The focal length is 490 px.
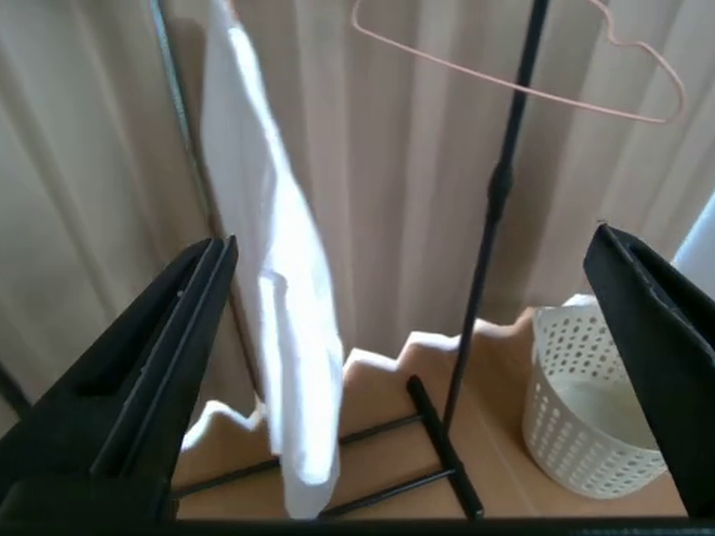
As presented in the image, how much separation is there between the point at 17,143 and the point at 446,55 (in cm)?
68.2

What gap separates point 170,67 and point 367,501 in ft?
3.257

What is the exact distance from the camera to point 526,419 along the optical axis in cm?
119.0

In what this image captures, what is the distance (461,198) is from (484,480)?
69.5 centimetres

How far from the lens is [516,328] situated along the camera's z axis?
1.549 metres

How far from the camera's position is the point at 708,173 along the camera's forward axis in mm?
1305

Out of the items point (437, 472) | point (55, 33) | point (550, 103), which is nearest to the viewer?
point (55, 33)

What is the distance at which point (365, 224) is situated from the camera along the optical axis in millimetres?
1071

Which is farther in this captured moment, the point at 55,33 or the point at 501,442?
the point at 501,442

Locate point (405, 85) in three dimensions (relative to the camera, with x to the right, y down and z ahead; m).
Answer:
(0.084, -0.316, 0.842)

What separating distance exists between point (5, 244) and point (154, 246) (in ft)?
0.742

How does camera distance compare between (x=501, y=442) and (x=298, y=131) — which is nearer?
(x=298, y=131)

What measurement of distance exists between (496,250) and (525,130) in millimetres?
353

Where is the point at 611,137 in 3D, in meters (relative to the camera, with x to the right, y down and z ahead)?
(0.586, -0.301, 1.103)

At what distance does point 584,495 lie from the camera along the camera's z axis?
1144 mm

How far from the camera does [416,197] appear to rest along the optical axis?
1.039m

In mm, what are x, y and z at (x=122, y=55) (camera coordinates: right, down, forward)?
(-326, -295, 685)

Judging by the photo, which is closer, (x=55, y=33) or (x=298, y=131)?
(x=55, y=33)

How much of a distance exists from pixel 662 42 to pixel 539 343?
0.702 meters

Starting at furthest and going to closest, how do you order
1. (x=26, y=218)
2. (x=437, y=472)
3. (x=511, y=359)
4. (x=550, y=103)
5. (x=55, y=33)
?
(x=511, y=359), (x=437, y=472), (x=550, y=103), (x=26, y=218), (x=55, y=33)

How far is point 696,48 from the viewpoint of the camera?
3.253ft

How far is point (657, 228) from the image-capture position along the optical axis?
1419 millimetres

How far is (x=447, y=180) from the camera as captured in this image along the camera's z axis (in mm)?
1061
